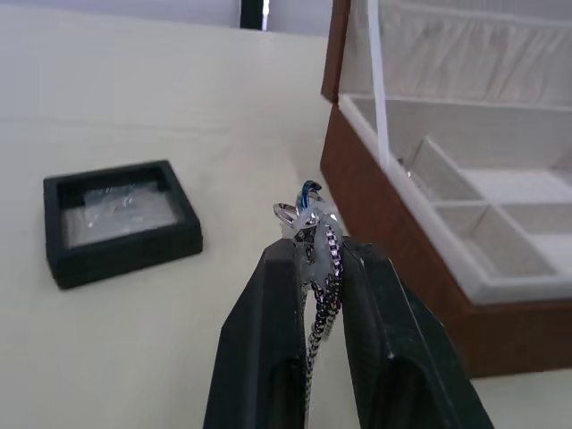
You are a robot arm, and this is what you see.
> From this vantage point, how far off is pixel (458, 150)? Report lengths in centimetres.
27.2
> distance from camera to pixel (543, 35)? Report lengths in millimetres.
266
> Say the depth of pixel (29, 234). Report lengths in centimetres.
18.3
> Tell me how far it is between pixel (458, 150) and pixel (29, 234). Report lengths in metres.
0.290
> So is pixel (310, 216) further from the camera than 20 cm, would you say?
No.
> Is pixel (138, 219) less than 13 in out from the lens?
Yes.
